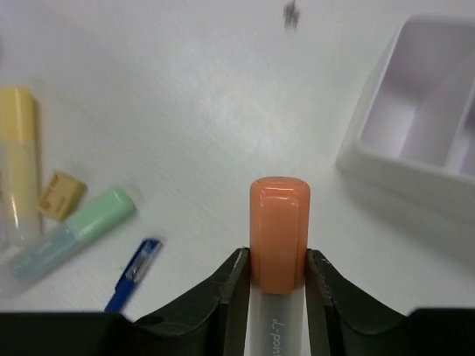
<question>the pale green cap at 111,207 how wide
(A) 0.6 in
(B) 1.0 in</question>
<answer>(B)</answer>
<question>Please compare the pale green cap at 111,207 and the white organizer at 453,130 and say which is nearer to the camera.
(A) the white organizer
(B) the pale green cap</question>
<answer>(A)</answer>
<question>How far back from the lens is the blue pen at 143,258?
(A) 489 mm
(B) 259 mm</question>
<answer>(B)</answer>
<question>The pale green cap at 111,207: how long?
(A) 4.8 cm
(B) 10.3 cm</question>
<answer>(A)</answer>
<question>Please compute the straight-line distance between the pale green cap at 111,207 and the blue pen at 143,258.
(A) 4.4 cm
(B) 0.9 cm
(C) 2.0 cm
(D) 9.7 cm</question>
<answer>(A)</answer>
